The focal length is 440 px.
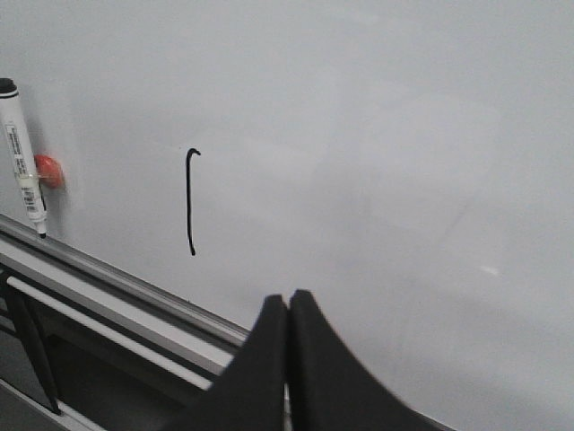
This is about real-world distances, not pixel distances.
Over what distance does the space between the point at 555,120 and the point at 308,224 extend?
136mm

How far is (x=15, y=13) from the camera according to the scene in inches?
11.87

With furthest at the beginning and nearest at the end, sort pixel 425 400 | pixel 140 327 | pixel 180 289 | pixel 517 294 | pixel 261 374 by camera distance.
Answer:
pixel 140 327, pixel 180 289, pixel 425 400, pixel 517 294, pixel 261 374

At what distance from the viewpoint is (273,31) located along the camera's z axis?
0.729ft

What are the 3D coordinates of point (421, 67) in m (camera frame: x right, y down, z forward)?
(0.059, -0.062, 0.199)

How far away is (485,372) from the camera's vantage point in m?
0.260

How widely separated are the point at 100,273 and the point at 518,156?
0.344 meters

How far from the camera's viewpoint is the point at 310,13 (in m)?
0.211

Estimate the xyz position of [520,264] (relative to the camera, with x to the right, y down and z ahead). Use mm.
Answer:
(114, 29, 220)

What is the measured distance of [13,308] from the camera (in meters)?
0.530

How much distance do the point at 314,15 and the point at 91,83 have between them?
0.548 ft

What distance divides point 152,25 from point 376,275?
0.194 metres

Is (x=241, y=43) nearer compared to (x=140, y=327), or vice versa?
(x=241, y=43)

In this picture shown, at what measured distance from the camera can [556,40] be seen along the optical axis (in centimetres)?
17.6

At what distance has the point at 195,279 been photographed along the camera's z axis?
34.4cm

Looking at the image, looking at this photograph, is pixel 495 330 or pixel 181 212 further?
pixel 181 212

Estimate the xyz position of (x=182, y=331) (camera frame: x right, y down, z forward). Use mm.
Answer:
(-97, 113, 396)

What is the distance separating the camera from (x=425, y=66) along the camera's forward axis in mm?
198

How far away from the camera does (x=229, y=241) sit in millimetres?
305

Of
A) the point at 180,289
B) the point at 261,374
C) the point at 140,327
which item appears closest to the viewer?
the point at 261,374

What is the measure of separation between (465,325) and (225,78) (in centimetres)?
19.4

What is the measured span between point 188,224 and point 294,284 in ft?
0.287

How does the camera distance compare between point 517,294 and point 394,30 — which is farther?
point 517,294
